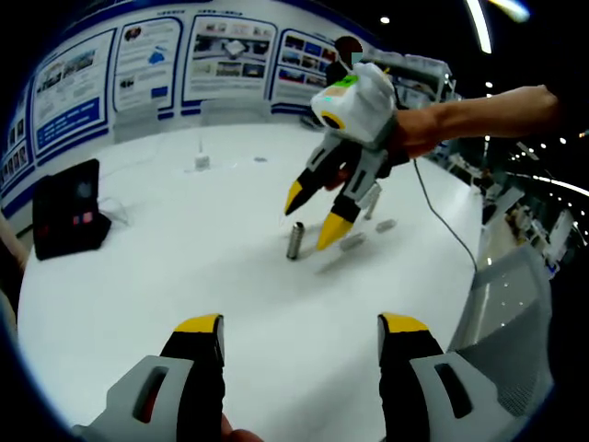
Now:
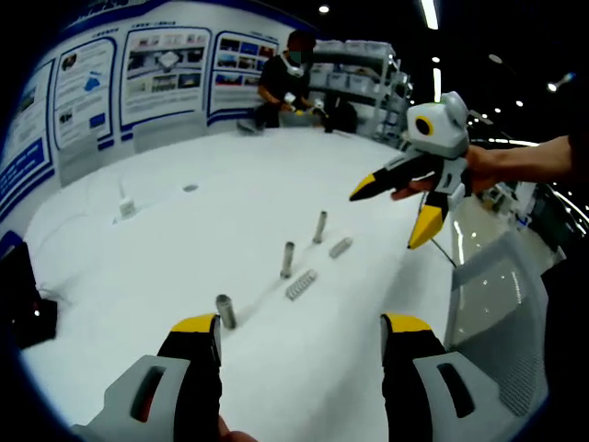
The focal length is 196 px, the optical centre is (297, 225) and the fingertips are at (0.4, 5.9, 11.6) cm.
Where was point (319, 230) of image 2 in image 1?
[372, 206]
